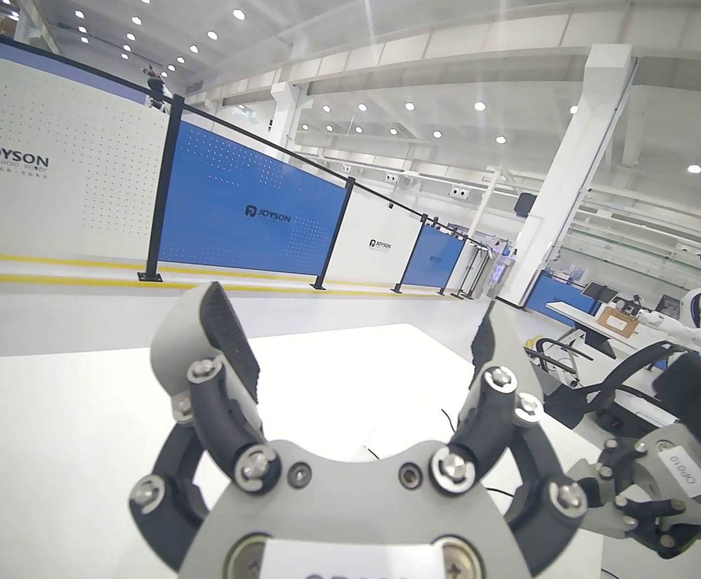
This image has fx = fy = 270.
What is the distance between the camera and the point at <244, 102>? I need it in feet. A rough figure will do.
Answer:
Relative to the camera, the point at <244, 102> sits at a depth of 18 ft.
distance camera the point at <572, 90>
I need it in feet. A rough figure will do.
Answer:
The depth of the point at <572, 90> is 13 ft.
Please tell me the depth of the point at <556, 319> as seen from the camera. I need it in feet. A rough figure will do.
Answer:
From the lens, the point at <556, 319> is about 15 ft away.
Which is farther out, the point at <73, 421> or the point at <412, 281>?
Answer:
Measured from the camera, the farther of the point at <73, 421> and the point at <412, 281> is the point at <412, 281>.
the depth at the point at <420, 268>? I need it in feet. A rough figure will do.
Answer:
The camera's distance to the point at <420, 268> comes out to 12 ft.
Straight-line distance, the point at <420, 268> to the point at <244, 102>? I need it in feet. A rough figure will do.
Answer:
The straight-line distance between the point at <420, 268> and the point at <244, 102> is 17 ft.
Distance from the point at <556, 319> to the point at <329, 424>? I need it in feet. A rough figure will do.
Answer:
Between the point at <329, 424> and the point at <556, 319>, the distance is 18 ft.
